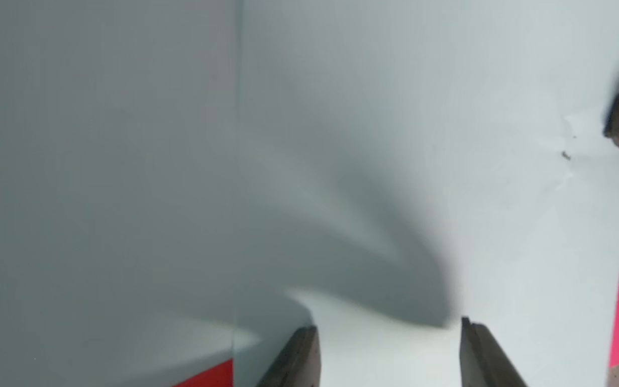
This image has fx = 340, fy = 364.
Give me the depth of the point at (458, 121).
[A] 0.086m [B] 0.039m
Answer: A
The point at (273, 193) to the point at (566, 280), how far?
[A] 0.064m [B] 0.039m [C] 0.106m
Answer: C
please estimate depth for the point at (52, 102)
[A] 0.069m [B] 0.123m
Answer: A
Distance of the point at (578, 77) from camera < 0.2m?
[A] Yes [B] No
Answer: A
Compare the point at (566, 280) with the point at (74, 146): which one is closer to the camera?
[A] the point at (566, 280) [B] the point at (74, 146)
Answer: B
